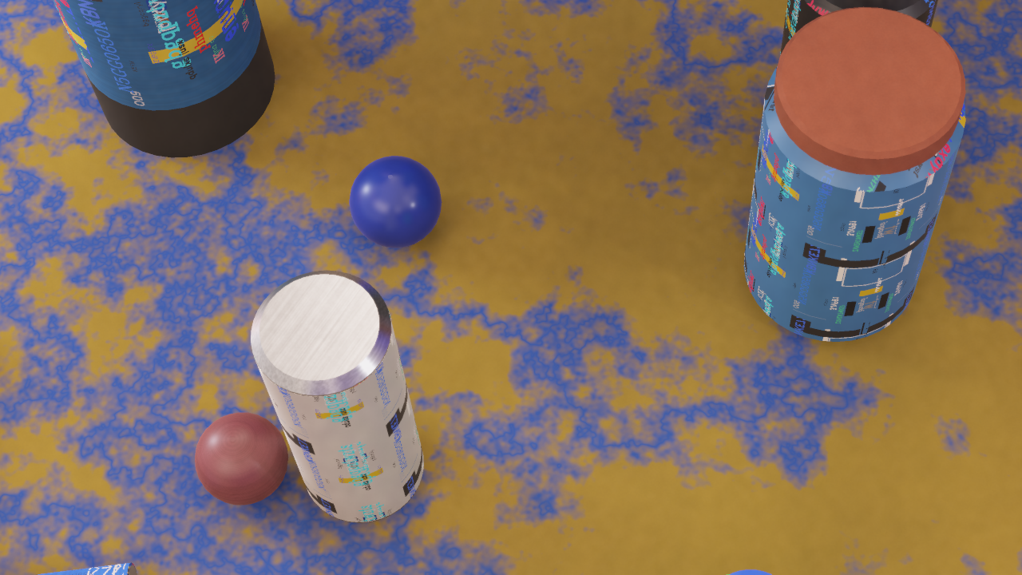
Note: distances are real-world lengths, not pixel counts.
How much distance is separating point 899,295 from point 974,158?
109 mm

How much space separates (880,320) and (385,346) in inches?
9.57

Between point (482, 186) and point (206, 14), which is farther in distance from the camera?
point (482, 186)

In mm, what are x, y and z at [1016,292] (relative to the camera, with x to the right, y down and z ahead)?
(230, 2, 782)

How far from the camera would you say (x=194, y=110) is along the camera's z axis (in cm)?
81.3

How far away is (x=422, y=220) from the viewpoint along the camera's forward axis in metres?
0.785

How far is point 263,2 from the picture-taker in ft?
2.915

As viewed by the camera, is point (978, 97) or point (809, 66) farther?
point (978, 97)

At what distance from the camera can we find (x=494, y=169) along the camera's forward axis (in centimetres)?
83.0

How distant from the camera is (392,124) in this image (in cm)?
84.6

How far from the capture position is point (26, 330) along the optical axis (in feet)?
2.624

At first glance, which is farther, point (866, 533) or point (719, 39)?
point (719, 39)

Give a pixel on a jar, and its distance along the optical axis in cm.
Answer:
(851,171), 65.5 cm

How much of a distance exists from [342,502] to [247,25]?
0.771 ft

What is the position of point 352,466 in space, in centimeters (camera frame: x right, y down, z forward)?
(-6.3, 7.2, 68.7)

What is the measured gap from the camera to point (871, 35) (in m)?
0.672

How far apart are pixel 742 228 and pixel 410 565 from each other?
0.223 metres

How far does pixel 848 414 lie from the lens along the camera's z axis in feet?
2.483
